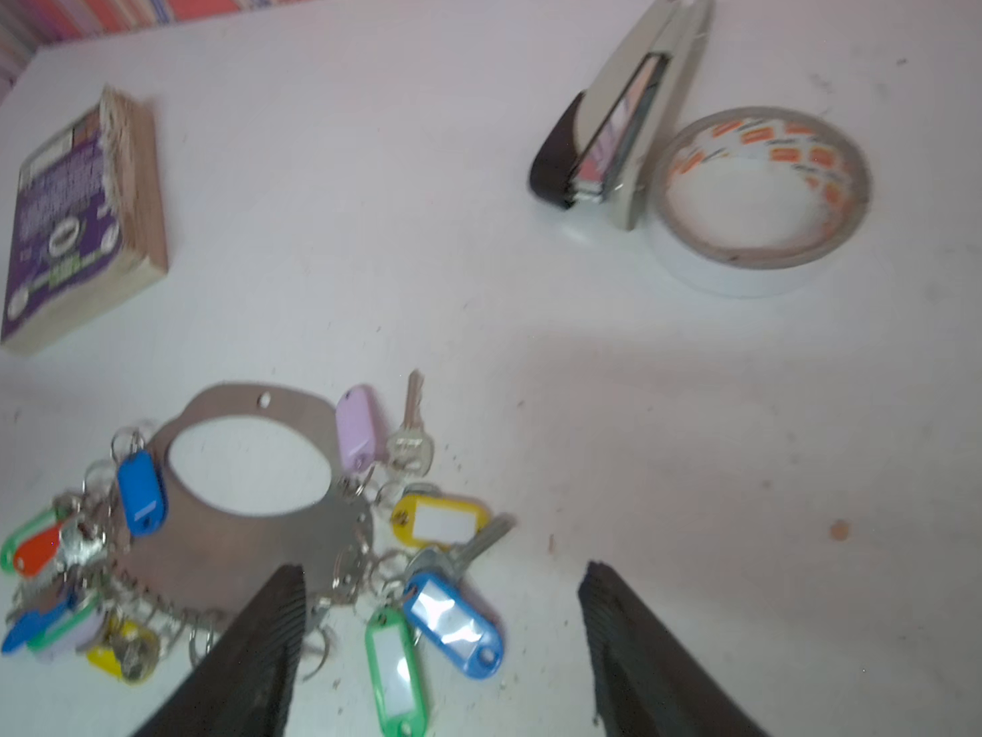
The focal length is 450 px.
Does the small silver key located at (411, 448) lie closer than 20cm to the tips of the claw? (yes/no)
Yes
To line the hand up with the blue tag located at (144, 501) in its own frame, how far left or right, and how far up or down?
Left 16.5cm; down 10.9cm
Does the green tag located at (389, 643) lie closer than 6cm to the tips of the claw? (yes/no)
No
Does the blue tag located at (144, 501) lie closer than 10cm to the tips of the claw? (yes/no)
No
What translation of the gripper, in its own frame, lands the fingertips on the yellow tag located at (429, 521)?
Left 0.2cm; down 8.6cm; forward 9.4cm
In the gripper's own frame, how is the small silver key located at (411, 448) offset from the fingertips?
Left 1.1cm; down 6.9cm; forward 12.4cm
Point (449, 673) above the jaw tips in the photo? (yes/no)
No
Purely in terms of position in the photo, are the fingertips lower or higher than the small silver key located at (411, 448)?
Lower
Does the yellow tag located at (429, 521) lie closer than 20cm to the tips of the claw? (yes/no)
Yes
